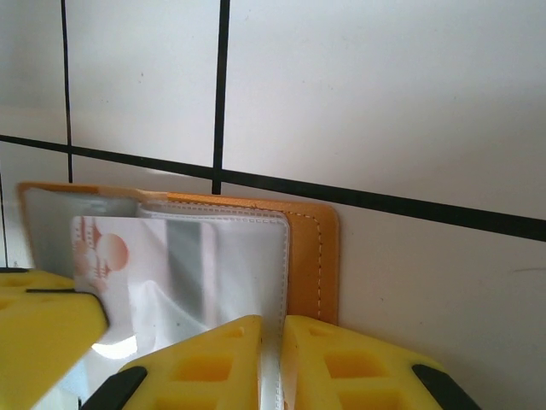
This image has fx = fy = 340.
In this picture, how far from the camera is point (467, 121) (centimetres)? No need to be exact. 6 cm.
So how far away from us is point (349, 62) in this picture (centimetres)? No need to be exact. 7 cm.
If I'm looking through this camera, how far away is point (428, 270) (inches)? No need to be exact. 3 in.
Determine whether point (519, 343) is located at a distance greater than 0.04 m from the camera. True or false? True.
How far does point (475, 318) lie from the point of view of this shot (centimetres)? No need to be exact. 6 cm.
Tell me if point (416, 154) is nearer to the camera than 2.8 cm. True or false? False.
